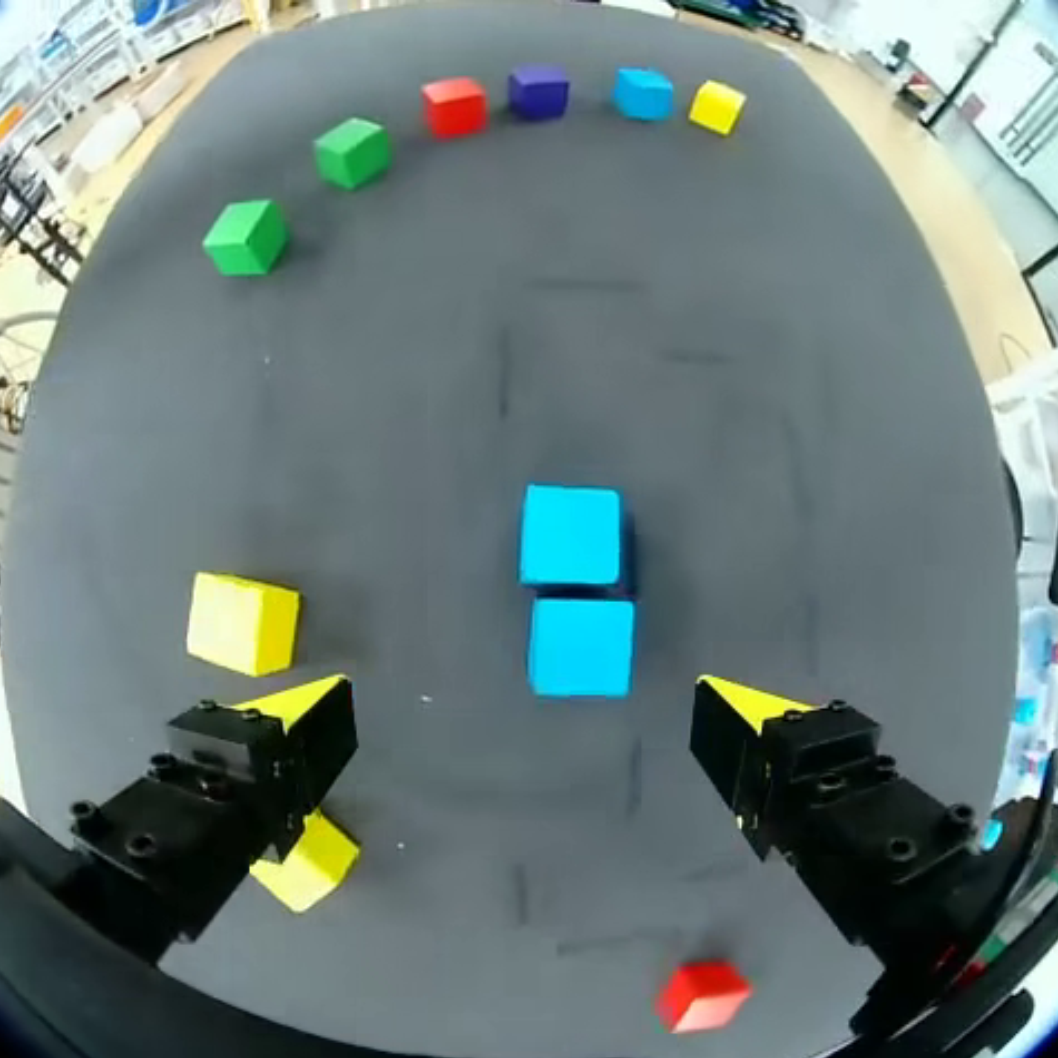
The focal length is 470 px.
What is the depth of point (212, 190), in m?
0.198
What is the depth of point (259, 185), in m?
0.200
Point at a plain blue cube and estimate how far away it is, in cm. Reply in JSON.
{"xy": [582, 640], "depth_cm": 13.9}
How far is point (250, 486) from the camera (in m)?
0.169
